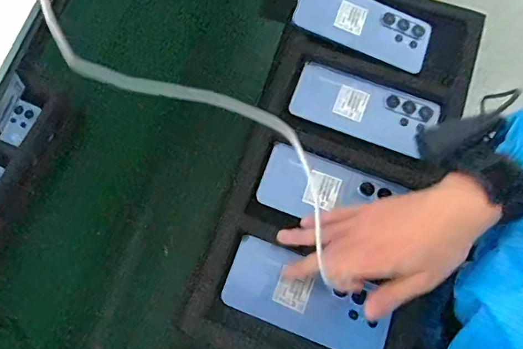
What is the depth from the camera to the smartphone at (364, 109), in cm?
53.3
